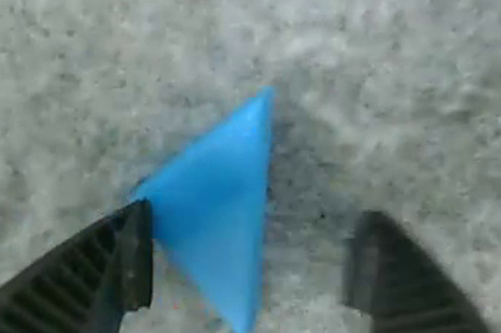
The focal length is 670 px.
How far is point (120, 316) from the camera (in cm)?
11.3
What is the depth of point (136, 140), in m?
0.130
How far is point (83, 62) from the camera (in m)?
0.127
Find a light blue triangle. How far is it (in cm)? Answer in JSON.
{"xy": [207, 195], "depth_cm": 11.7}
